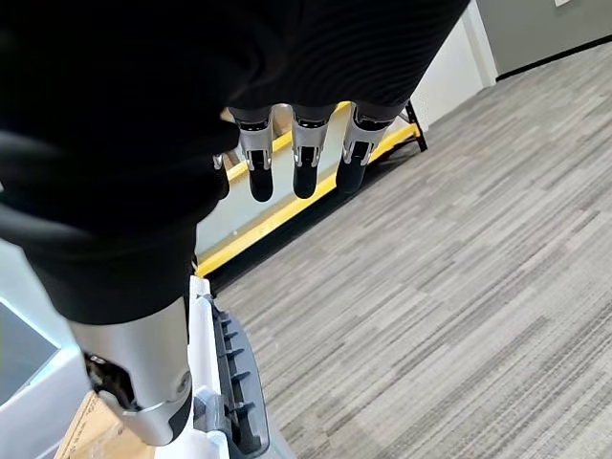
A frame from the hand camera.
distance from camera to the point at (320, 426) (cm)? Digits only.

60.1

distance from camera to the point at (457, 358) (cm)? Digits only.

56.7

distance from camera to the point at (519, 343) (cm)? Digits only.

52.9

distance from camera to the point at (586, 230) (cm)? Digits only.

65.2

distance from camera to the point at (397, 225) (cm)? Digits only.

112.3

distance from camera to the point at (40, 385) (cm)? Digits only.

35.8

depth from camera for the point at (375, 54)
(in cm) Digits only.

7.1

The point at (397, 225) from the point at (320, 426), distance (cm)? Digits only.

75.6

